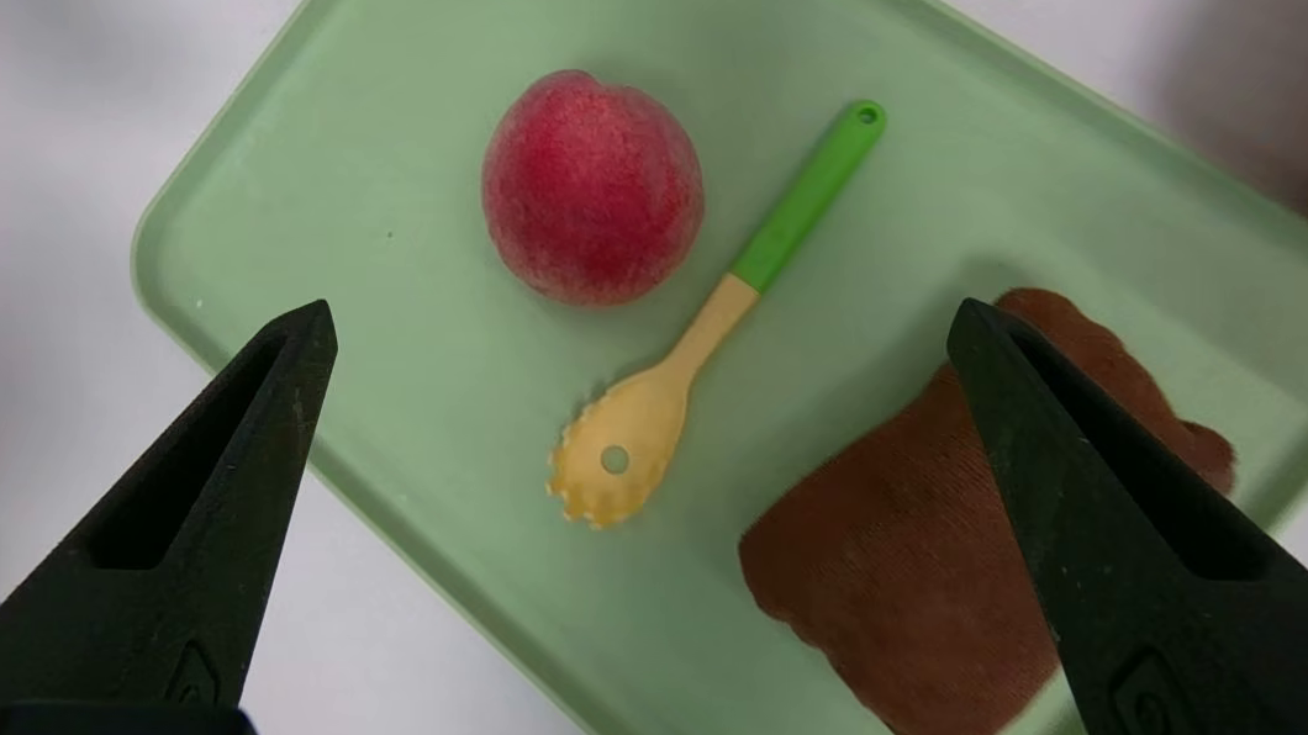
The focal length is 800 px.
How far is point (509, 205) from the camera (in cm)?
24.3
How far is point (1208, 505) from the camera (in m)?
0.08
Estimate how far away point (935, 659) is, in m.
0.20
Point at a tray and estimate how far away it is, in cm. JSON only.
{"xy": [368, 158], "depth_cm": 32.3}
